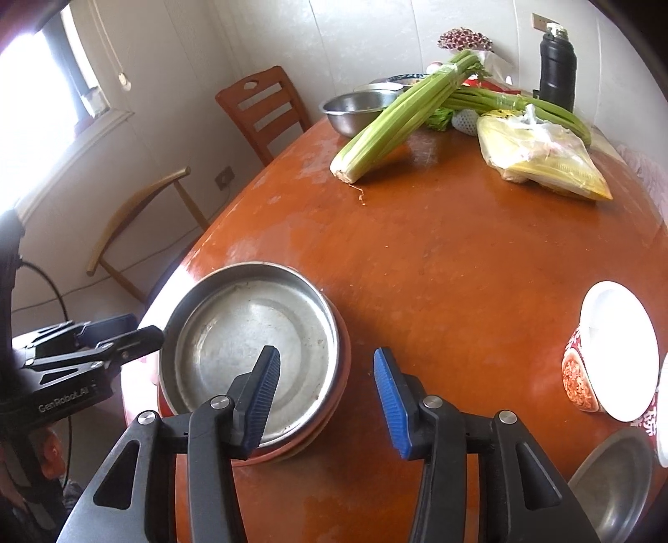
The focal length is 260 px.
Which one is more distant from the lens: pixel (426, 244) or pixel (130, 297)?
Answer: pixel (130, 297)
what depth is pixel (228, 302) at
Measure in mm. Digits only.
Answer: 196
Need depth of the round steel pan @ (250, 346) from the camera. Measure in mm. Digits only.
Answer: 177
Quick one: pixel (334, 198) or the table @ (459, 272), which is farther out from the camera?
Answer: pixel (334, 198)
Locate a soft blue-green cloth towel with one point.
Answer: No soft blue-green cloth towel visible.
